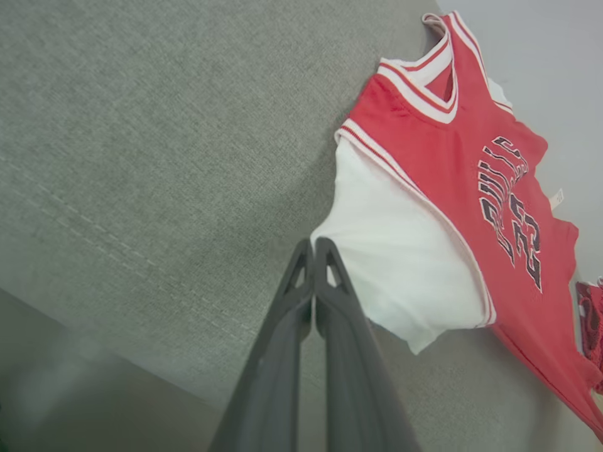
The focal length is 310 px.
The range from the camera to the spot at pixel (262, 64) is 18.1 cm.
The vector from the spot at pixel (248, 190) to the spot at pixel (178, 140) has a length of 4.2 cm.
The depth of the spot at pixel (239, 266) is 15.8 cm.
The camera sees the spot at pixel (248, 190) at a depth of 16.7 cm.
Between the spot at pixel (265, 162) and the spot at pixel (178, 140), the greater distance from the camera belongs to the spot at pixel (265, 162).
The z-distance from the camera to the spot at pixel (92, 29) is 13.2 cm.
